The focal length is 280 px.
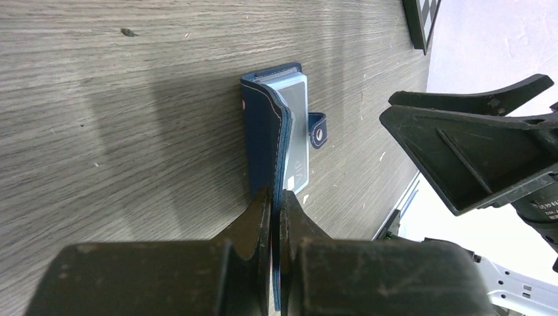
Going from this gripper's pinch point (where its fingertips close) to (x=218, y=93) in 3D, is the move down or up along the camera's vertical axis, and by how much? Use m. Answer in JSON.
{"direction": "up", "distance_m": 0.057}

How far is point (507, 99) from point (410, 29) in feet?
0.85

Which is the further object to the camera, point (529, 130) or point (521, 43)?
point (521, 43)

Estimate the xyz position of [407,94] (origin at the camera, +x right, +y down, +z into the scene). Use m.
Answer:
(0.121, -0.060, 0.266)

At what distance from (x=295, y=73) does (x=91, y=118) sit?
0.13 m

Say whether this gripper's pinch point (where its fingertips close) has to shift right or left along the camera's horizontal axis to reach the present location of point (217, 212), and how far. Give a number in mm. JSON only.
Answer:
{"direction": "left", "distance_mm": 38}

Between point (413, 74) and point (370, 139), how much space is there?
0.713 ft

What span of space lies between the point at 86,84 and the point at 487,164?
21.7cm

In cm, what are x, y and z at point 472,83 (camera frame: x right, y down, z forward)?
(41.7, -16.2, 60.5)

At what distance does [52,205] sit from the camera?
0.373ft

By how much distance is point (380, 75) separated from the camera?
383mm

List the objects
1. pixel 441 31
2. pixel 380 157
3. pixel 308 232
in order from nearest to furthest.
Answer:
1. pixel 308 232
2. pixel 380 157
3. pixel 441 31

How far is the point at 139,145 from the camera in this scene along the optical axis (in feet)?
0.45

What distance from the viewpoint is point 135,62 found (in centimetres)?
12.9

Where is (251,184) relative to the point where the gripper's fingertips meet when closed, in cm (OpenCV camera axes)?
(-1.7, 0.0, 5.6)

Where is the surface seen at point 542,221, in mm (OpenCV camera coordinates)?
(187, 45, 200)

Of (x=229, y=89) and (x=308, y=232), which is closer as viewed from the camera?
(x=308, y=232)

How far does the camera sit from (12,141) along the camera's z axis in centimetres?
10.1

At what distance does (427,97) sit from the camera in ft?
0.85

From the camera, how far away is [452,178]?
18.3 cm

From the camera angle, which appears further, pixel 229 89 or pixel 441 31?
pixel 441 31

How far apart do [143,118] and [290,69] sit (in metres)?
0.11

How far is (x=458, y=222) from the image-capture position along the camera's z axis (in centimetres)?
74.2

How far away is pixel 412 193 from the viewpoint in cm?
72.0

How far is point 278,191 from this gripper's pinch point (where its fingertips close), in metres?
0.03

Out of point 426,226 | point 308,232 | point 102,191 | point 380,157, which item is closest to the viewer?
point 308,232

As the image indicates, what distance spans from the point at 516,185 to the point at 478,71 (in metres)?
0.55
